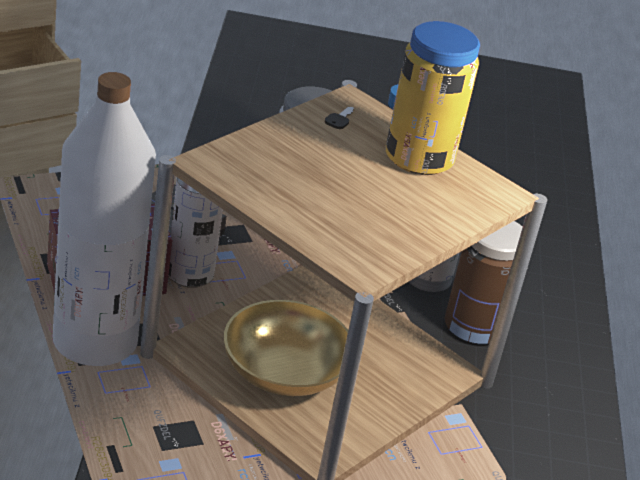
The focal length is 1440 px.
Quick one: depth of the bottle near (x=103, y=229)? I need it in meters. Leave out the unit.
=> 1.36
Compute the depth of the bowl near (x=286, y=346) in camera coordinates. I need it in meters. Leave out the unit.
=> 1.51
Please report how much more distance separates the camera from the spot at (x=20, y=150) than from the spot at (x=276, y=298). I need it in meters. Leave out the unit.
=> 1.35
